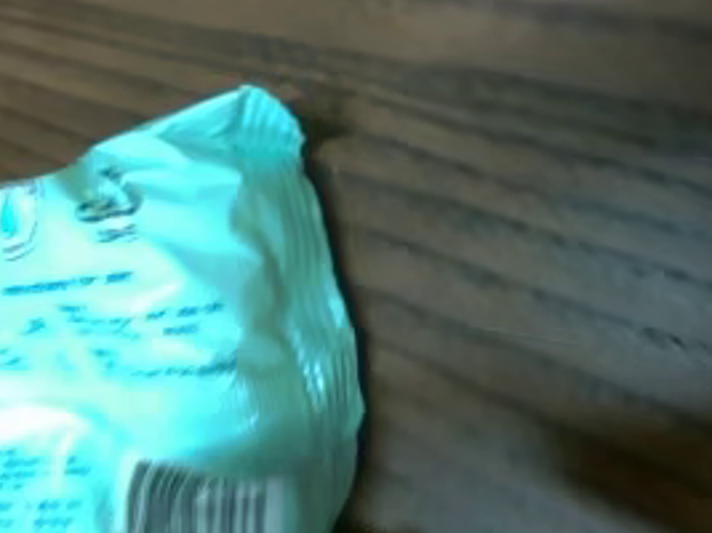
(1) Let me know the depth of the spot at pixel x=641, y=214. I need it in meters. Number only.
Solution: 0.110
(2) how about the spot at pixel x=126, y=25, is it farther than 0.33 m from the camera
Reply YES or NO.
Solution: NO
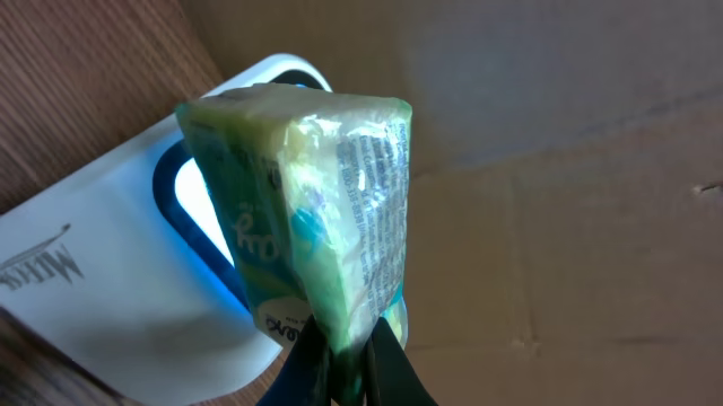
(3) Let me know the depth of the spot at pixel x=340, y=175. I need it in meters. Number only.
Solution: 0.069
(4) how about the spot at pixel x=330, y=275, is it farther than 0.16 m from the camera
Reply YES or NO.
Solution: NO
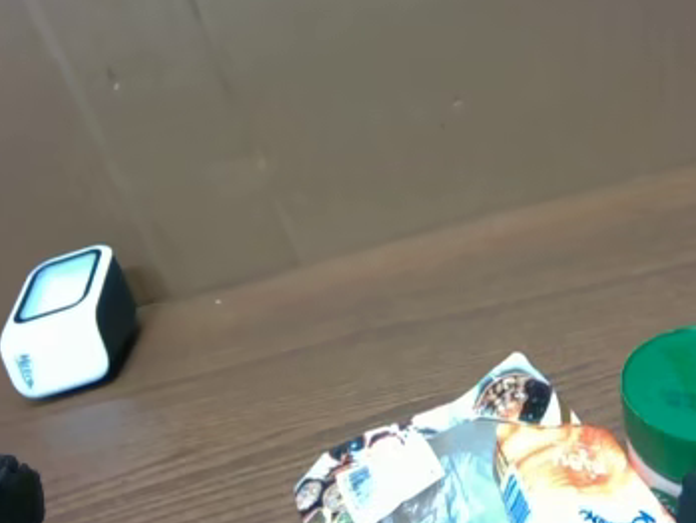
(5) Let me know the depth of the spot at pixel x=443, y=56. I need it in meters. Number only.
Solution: 0.566
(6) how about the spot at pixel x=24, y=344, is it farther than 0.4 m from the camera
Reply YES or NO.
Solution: YES
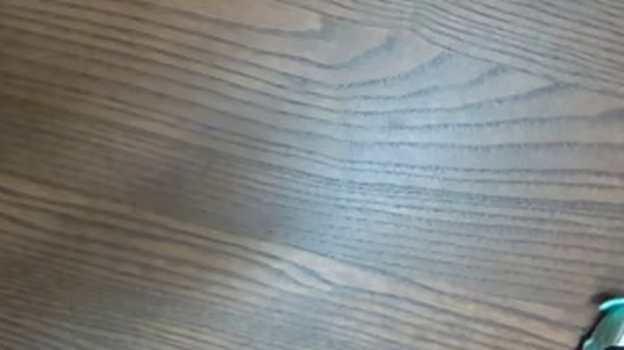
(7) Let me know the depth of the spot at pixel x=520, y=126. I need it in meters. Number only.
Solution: 0.366
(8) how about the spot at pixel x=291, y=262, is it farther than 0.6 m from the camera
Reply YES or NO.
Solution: NO
